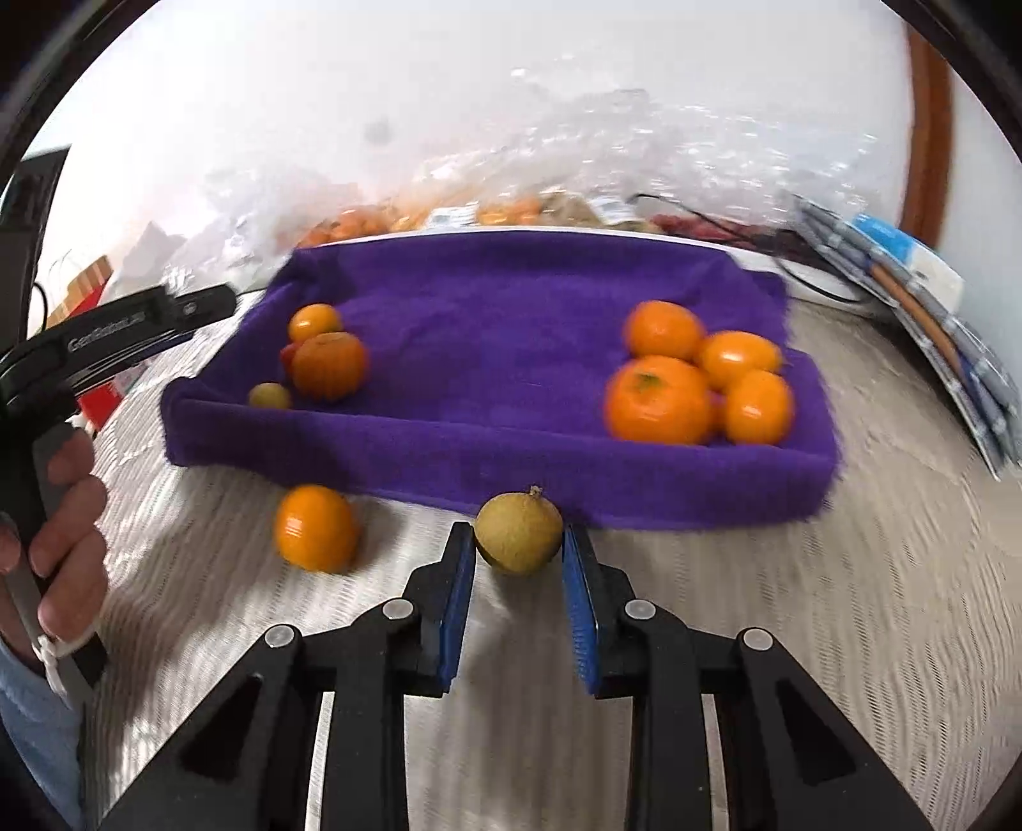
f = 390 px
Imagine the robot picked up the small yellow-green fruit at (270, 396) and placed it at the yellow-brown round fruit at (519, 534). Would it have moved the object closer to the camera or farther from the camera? closer
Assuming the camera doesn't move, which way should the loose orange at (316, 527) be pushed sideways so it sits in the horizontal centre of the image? right
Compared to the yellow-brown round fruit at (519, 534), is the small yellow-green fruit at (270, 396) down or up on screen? up
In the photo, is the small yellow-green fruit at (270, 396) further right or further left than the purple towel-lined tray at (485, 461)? left
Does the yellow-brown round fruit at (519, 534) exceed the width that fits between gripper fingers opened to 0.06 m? no
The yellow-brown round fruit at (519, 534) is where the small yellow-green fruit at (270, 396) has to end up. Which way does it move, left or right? right
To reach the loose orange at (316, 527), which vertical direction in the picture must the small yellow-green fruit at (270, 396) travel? down
